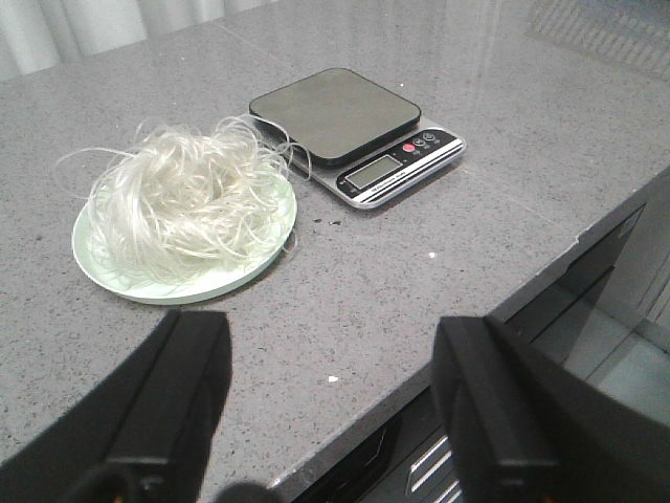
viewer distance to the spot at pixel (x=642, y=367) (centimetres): 128.1
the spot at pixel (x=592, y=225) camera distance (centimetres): 44.3
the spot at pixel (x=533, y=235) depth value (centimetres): 43.6
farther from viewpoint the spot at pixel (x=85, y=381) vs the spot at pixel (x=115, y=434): spot at pixel (x=85, y=381)
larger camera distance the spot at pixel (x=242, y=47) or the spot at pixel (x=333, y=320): spot at pixel (x=242, y=47)
